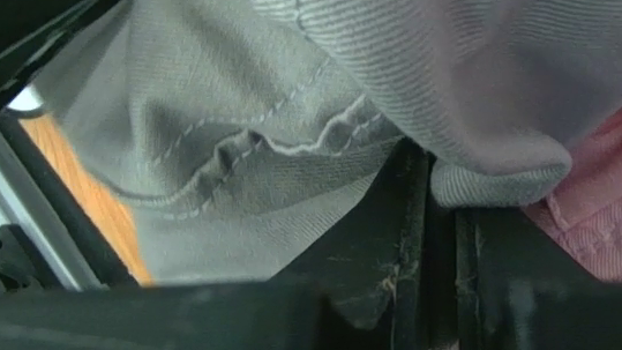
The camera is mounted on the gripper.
> What's the z-distance of the spot at pixel (28,34) from the camera (centimetres)?
12.3cm
> Which lies at a shorter distance from the camera: the spot at pixel (514,223) or the spot at pixel (193,138)?
The spot at pixel (514,223)
> Does the gap between the lens and the spot at pixel (106,296) exceed 2cm? (yes/no)
Yes
> Depth-wise, the spot at pixel (14,134) or the spot at pixel (298,236): which comes first?
The spot at pixel (298,236)
> How far into the scene is the spot at pixel (35,153), counting from the camera (centimetres)?
57.5cm
> How long would a straight line from the spot at pixel (193,138) to the spot at pixel (298,236) be (centimetres)?
2.5cm
